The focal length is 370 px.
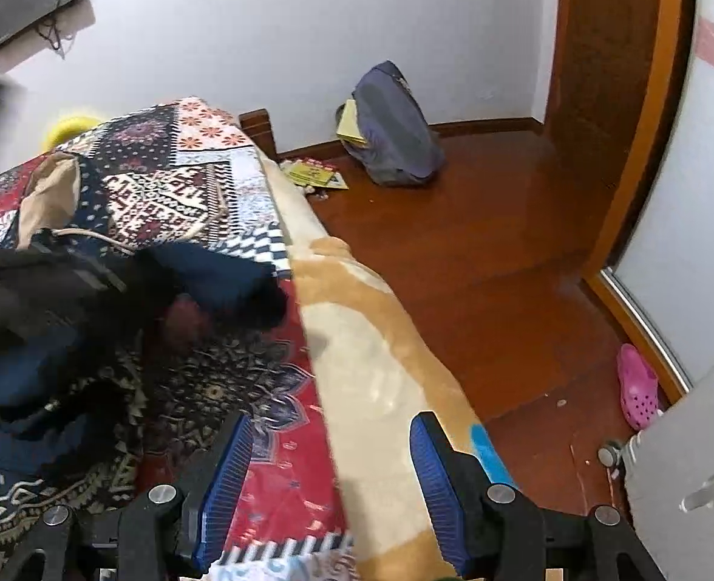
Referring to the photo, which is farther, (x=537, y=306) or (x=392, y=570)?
(x=537, y=306)

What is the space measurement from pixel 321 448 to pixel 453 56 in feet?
5.46

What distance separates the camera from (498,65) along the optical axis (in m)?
1.43

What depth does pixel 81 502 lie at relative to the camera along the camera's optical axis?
0.17 metres

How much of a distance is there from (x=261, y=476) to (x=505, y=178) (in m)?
1.49

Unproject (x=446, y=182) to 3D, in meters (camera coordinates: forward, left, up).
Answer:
(1.367, -0.345, 0.416)

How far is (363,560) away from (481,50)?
180.5cm

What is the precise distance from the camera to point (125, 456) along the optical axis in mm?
180

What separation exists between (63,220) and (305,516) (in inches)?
18.02

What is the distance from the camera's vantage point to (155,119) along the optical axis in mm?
571

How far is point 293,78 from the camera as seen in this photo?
1.23 metres

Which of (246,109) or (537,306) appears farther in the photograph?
(246,109)

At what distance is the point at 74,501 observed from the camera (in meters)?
0.17

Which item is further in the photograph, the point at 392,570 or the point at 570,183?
the point at 570,183

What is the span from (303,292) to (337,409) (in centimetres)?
10.6

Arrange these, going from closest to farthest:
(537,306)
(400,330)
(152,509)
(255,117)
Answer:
(152,509), (400,330), (255,117), (537,306)

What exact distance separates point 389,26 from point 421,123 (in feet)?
1.40

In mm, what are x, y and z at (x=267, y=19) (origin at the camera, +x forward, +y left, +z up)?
(1031, 284, 960)

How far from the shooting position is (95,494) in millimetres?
170

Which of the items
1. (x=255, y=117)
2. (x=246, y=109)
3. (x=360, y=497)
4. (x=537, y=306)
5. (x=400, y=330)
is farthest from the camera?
(x=246, y=109)

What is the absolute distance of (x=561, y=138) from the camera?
1540 millimetres

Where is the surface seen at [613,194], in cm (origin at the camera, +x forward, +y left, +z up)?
(134.2, -114.5, 45.6)

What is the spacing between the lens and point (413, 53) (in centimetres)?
129.9
